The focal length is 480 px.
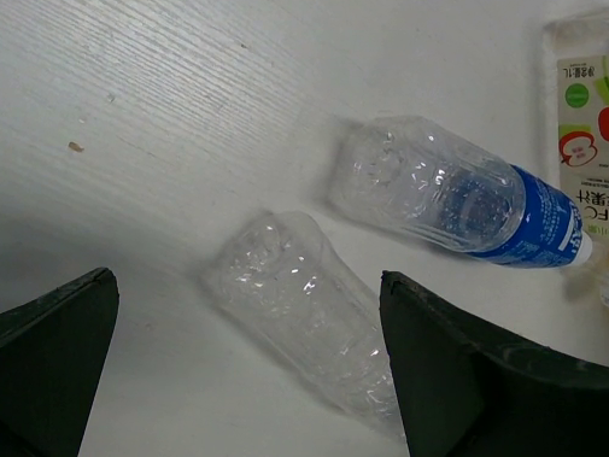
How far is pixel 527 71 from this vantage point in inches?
13.89

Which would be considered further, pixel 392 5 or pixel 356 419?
pixel 356 419

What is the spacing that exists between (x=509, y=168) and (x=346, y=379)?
176mm

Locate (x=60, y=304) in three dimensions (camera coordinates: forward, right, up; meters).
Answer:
(0.106, -0.057, -0.018)

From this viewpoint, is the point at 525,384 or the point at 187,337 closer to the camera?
the point at 525,384

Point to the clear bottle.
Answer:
(309, 314)

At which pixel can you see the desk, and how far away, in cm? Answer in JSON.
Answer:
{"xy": [188, 54], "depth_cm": 23.8}

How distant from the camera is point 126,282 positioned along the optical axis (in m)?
0.248

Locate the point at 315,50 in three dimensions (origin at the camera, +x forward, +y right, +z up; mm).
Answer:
(271, 6, 102)

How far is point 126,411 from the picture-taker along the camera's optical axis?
26.5 centimetres

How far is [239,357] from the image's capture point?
0.959ft

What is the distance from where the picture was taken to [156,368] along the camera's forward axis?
26.7 cm

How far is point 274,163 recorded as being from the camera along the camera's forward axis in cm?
27.4

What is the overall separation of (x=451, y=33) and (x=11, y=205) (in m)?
0.280

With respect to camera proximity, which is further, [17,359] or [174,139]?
[174,139]

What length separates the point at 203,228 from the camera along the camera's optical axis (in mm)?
262

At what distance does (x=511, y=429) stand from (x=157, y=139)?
213 millimetres

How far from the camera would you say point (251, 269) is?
0.926 ft

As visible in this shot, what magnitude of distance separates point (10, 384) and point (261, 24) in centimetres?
22.1
